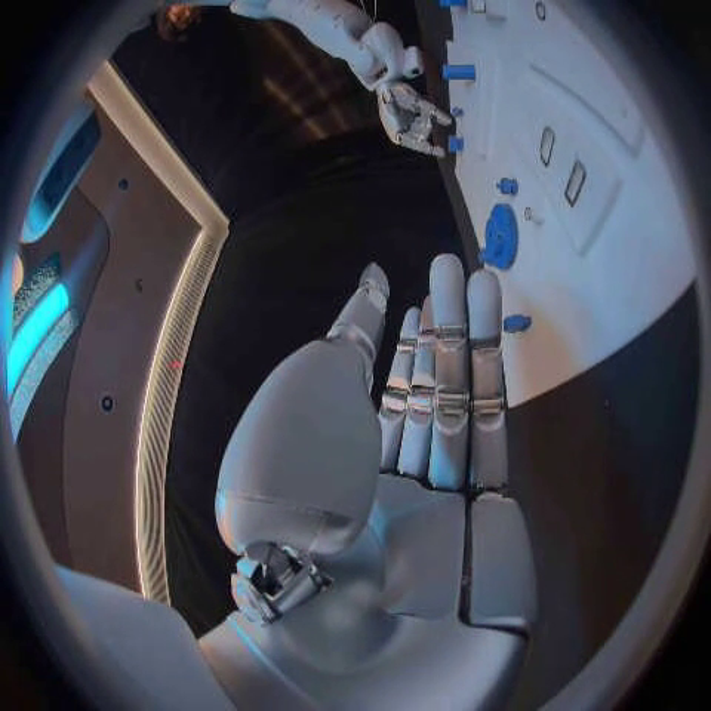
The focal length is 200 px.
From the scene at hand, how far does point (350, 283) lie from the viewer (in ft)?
2.75

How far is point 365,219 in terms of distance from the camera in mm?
921

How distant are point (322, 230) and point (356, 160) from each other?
0.48 meters

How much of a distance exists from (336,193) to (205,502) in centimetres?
163.4

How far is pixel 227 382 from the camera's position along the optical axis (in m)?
0.94

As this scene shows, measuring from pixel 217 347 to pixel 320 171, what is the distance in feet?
3.81

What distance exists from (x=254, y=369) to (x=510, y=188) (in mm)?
1031

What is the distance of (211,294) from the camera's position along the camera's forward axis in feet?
4.23

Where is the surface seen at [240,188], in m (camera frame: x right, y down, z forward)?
(-1.044, -1.156, 1.320)

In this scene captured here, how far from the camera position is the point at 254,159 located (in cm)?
110.9

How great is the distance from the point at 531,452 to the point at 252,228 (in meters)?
1.81

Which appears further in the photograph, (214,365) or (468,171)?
(214,365)

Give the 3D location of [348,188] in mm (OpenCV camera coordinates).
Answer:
(-76, -799, 1044)

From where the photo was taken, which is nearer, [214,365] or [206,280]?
[214,365]

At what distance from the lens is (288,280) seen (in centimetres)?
98.8

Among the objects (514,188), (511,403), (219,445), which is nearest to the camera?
(514,188)

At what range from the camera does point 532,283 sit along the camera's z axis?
0.478 feet

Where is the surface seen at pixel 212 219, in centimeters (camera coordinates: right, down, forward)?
(-142.3, -104.0, 143.6)

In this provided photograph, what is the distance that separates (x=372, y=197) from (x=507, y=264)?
97.9cm

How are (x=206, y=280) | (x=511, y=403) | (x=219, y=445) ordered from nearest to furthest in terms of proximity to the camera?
(x=511, y=403)
(x=219, y=445)
(x=206, y=280)

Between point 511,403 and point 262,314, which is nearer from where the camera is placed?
point 511,403

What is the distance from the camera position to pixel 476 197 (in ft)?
0.81

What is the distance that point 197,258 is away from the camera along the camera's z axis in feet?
4.26
